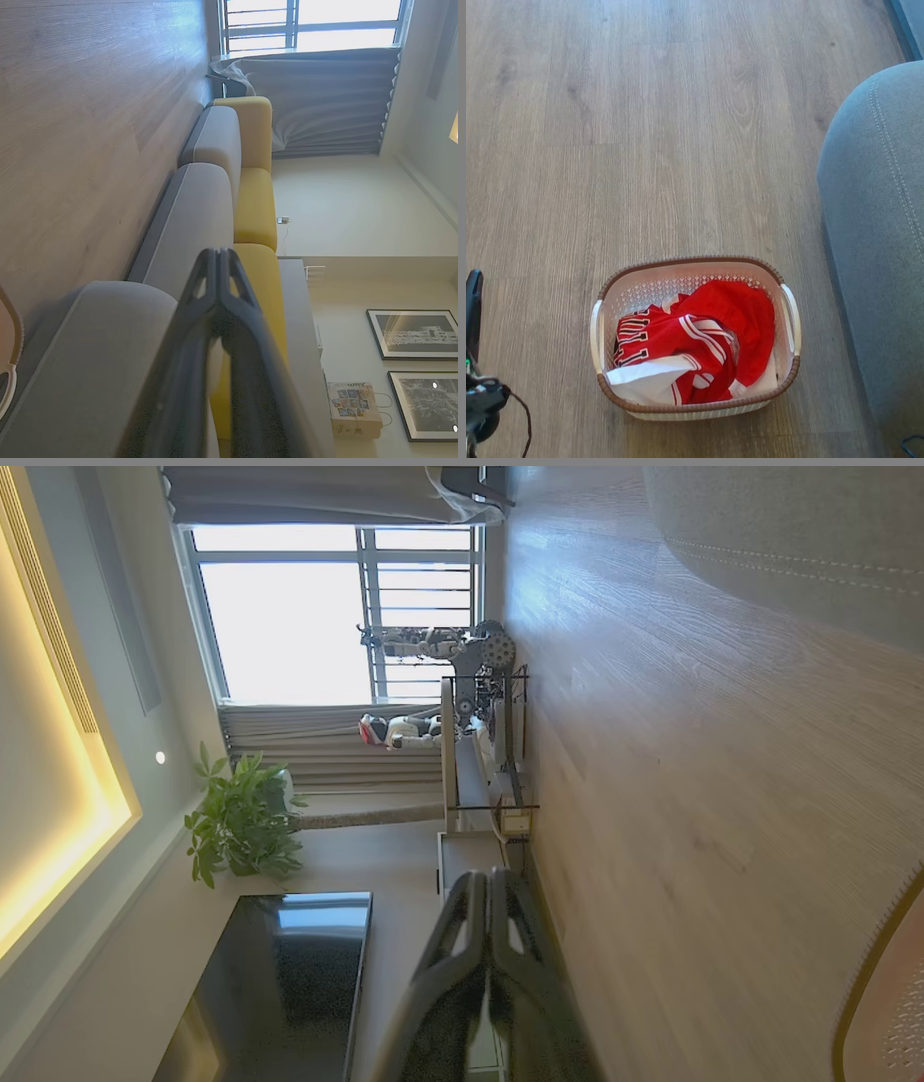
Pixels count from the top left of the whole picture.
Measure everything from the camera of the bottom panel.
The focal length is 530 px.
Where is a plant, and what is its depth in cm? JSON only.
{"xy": [239, 824], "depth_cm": 336.1}
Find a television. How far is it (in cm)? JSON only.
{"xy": [273, 1000], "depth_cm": 239.9}
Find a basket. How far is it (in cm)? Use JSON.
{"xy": [890, 982], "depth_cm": 40.8}
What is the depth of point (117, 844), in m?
3.134
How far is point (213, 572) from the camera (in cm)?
377.3
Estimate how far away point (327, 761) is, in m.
3.823
